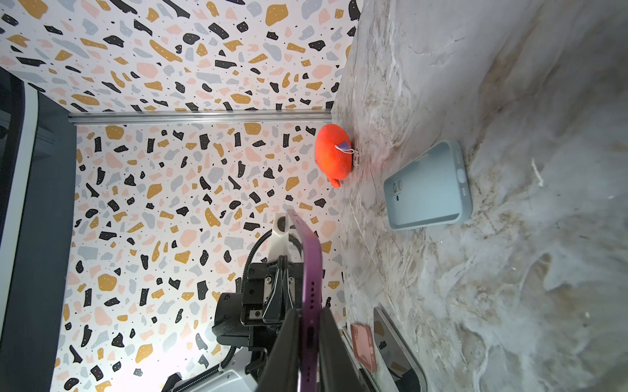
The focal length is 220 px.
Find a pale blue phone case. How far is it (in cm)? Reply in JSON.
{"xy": [428, 186], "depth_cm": 24.6}
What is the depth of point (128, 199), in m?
0.79
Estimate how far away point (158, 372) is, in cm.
70.3
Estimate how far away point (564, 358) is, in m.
0.13
